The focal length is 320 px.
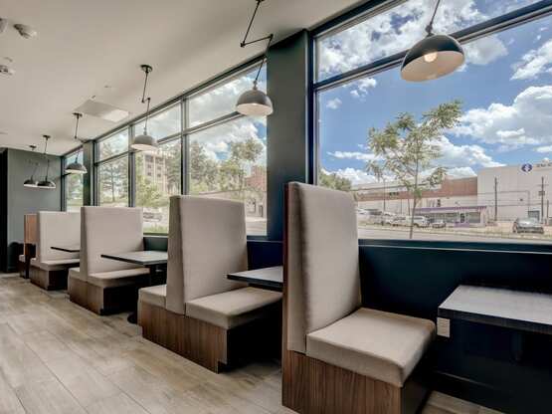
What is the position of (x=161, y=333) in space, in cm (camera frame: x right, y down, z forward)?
(-103, 114, 283)

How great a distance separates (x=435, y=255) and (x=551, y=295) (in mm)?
637

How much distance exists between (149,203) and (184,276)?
3532 millimetres

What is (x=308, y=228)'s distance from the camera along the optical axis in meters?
1.84

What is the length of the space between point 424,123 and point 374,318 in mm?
1656

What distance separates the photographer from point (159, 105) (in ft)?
17.7

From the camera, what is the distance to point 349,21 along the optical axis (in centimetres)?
315

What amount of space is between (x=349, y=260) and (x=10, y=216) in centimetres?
886

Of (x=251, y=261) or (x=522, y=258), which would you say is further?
(x=251, y=261)

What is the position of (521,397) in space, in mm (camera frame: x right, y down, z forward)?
(1478, 1148, 1948)

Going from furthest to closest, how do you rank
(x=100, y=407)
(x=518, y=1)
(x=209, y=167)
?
(x=209, y=167) > (x=518, y=1) > (x=100, y=407)

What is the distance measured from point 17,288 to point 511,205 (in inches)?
282

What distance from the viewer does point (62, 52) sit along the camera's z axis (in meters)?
3.58

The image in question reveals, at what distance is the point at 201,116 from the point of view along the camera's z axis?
15.5 ft

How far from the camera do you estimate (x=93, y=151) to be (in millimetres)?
7278

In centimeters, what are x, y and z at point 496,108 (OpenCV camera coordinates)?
(161, -72, 236)

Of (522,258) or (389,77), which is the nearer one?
(522,258)

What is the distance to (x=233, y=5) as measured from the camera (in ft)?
9.46

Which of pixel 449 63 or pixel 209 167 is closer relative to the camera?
pixel 449 63

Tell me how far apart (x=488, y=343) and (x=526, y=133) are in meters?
1.44

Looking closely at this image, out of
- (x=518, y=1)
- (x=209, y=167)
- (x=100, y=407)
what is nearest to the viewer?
(x=100, y=407)

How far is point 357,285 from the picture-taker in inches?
94.1

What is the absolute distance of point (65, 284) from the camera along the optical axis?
5420mm
